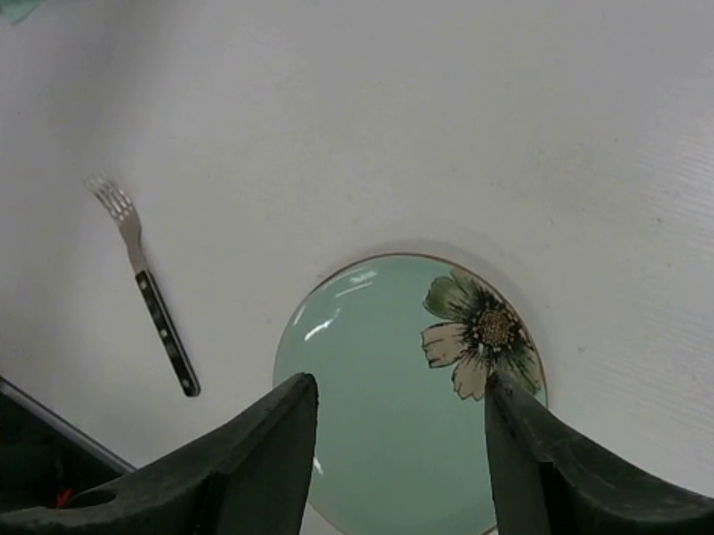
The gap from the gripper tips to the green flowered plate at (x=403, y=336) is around 27 centimetres.
